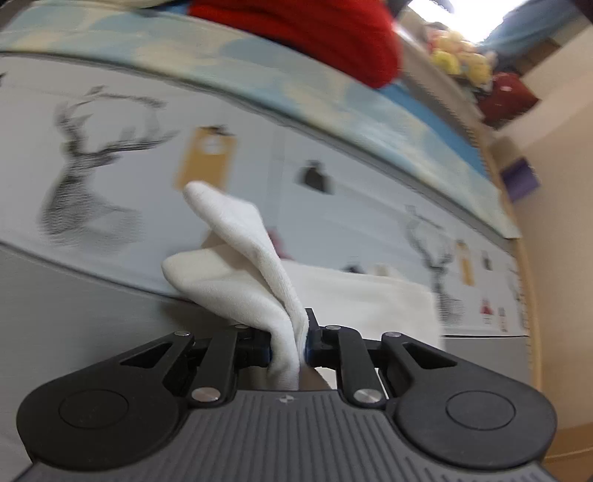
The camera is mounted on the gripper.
Which lies at a shorter distance from the camera: pixel (378, 255) or pixel (150, 269)? pixel (150, 269)
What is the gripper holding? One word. Cloth
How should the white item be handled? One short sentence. Grip it gently and lift slowly so it doesn't snag or stretch.
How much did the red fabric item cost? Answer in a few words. Can't tell from the photo
Distance of the printed sheet at pixel (111, 156) from camera < 55 centimetres? yes
So which is further, pixel (121, 45) or pixel (503, 105)? pixel (503, 105)
i need the depth for pixel (95, 52) 29.6 centimetres
